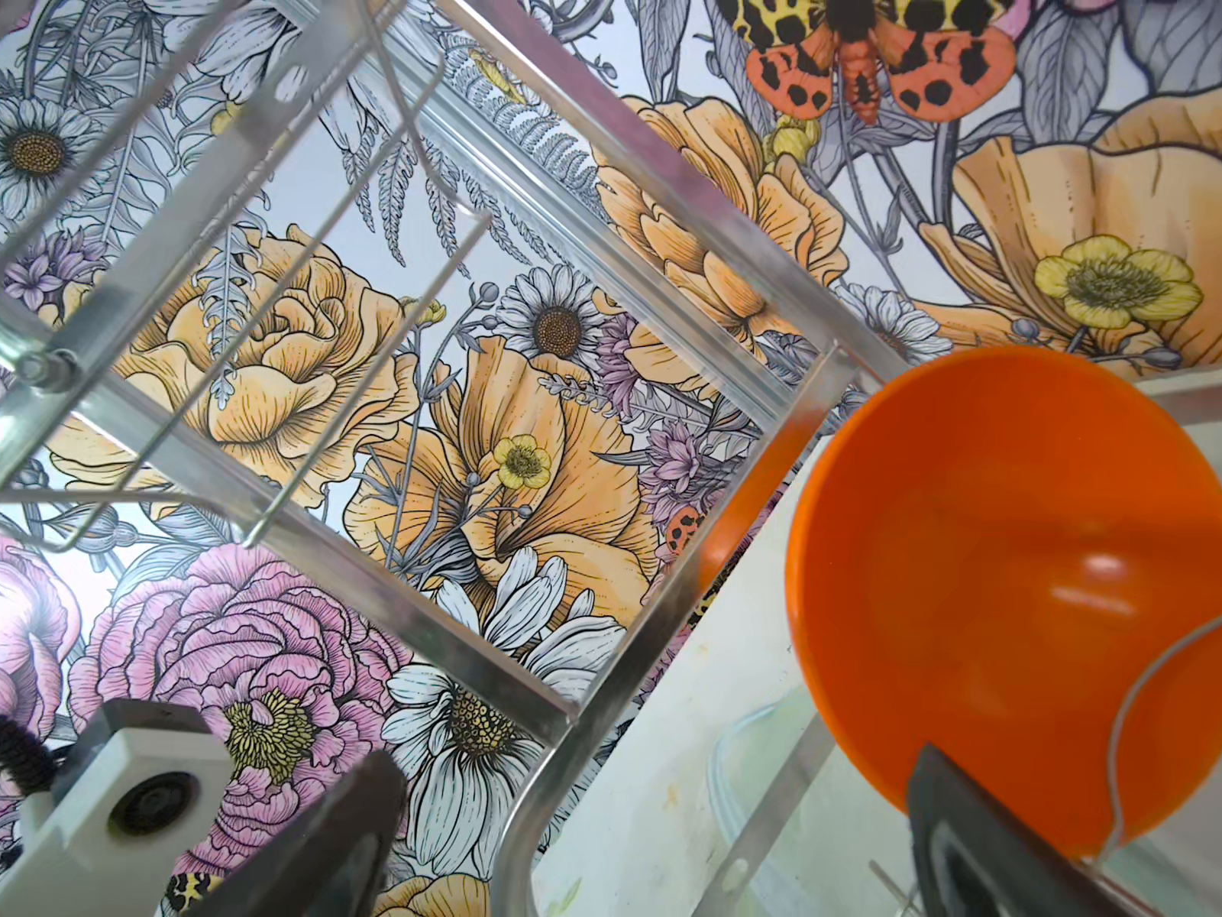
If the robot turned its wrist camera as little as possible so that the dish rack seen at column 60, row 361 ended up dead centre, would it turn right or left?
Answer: left
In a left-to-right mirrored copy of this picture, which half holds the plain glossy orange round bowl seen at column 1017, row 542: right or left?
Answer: left
